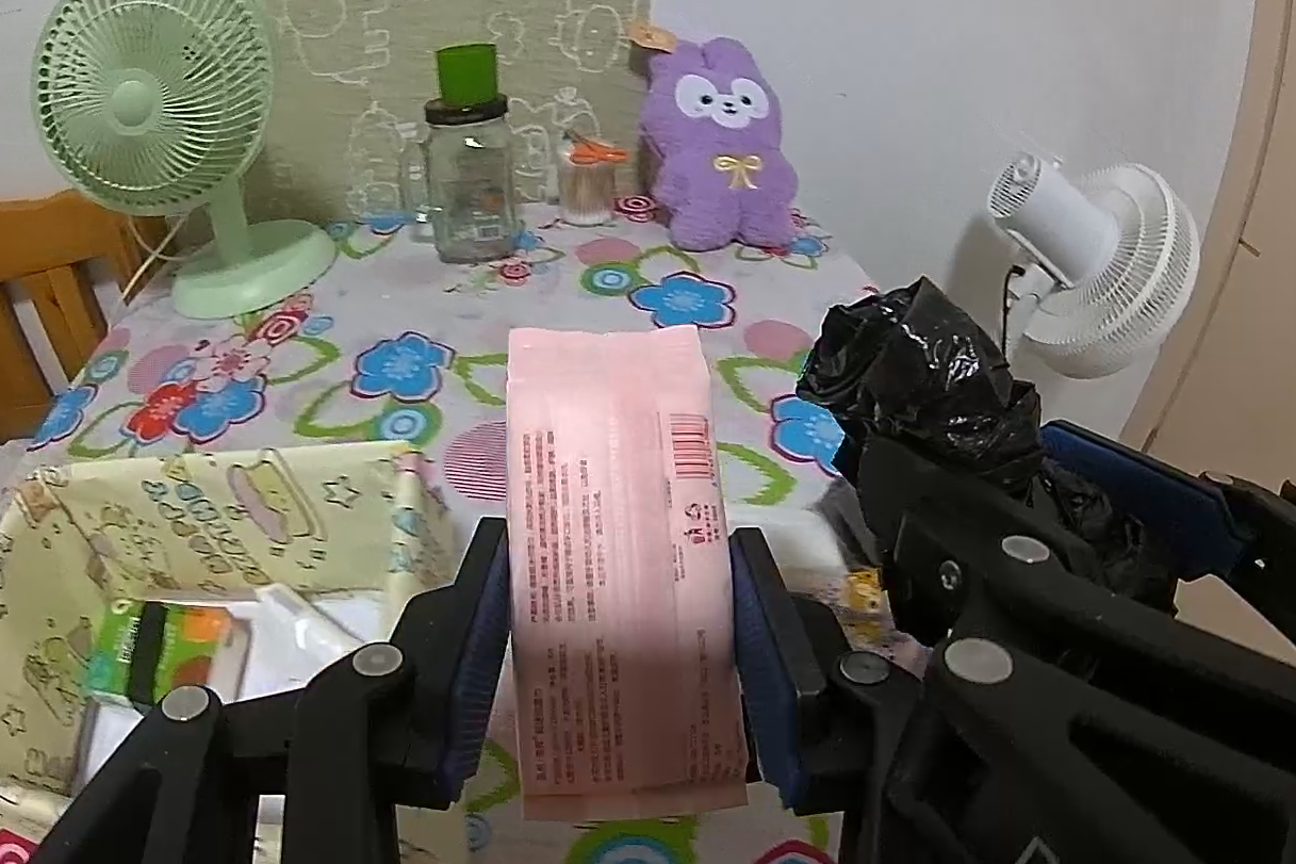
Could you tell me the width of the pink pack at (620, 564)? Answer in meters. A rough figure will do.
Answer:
0.04
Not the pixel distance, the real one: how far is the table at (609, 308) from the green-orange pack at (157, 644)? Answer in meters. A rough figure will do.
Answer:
0.39
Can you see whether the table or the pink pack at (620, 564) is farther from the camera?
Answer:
table
